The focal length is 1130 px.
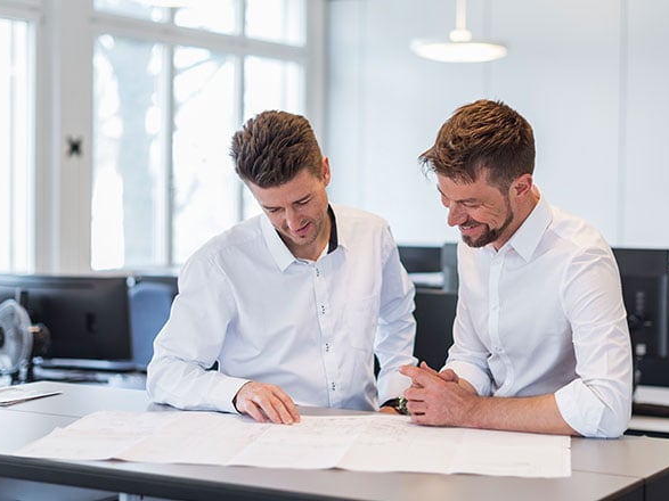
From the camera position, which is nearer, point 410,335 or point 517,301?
point 517,301

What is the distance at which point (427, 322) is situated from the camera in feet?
13.1

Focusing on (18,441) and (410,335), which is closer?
(18,441)

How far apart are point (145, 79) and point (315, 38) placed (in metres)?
1.93

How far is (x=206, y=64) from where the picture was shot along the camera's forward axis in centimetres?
899

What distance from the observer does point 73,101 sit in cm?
781

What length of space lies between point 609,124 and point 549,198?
702 mm

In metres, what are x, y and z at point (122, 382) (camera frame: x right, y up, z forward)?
(-0.87, -0.54, 4.64)

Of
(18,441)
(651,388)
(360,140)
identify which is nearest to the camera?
(18,441)

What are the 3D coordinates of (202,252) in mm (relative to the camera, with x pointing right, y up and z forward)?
(-342, -4, 2936)

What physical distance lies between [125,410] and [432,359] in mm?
1497

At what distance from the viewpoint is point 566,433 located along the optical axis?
2.36 m

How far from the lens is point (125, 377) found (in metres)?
4.80

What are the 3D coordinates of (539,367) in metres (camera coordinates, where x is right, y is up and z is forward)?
(0.48, -0.27, 2.64)

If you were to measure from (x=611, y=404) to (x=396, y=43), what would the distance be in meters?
7.42

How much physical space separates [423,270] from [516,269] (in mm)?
4283

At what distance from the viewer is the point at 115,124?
8254 millimetres

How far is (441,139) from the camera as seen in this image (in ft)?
8.09

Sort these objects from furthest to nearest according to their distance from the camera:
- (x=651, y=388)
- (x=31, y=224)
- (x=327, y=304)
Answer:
(x=31, y=224)
(x=651, y=388)
(x=327, y=304)

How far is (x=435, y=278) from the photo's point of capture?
21.9 feet

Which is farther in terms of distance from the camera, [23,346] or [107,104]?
[107,104]

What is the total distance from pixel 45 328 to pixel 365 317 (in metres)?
2.22

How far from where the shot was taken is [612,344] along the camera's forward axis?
2.36 m
